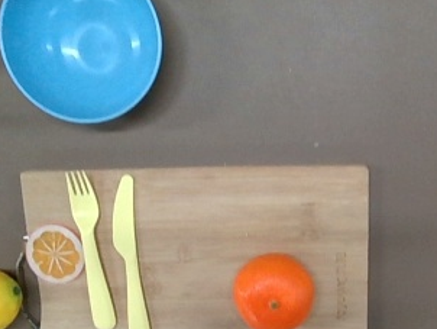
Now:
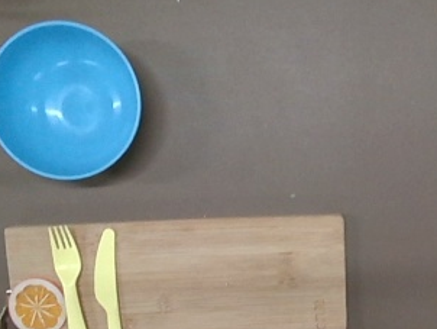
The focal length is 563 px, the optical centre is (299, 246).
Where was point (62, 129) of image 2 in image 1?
[79, 70]
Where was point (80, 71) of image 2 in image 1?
[97, 8]
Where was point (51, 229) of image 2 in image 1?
[68, 175]
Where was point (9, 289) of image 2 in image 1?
[26, 235]
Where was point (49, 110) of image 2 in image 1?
[65, 49]
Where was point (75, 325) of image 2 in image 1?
[93, 273]
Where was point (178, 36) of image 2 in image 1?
out of view
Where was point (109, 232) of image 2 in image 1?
[127, 179]
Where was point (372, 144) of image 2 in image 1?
[401, 92]
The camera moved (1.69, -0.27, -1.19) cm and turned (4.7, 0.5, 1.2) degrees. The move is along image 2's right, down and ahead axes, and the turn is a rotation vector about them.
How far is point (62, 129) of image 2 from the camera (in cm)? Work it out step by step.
Match in image 1: (79, 70)
Lens distortion: small
Corrected for the turn = (79, 70) rotated by (-4.7, -0.5, -1.2) degrees = (75, 124)
Disparity in x = 75 - 62 = 13 px
Pixels from centre = 75 - 299 = -224 px
Depth = (focal length * move right - pixels from centre * move ahead) / disparity = (563 * 1.69 - (-224) * (-1.19)) / 13 = (951.47 - 266.56) / 13 = 684.91 / 13 = 52.7 cm
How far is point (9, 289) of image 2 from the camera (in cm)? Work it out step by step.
Match in image 1: (26, 235)
Lens distortion: small
Corrected for the turn = (26, 235) rotated by (-4.7, -0.5, -1.2) degrees = (20, 287)
Disparity in x = 20 - 9 = 11 px
Pixels from centre = 20 - 299 = -279 px
Depth = (focal length * move right - pixels from centre * move ahead) / disparity = (563 * 1.69 - (-279) * (-1.19)) / 11 = (951.47 - 332.01) / 11 = 619.46 / 11 = 56.3 cm
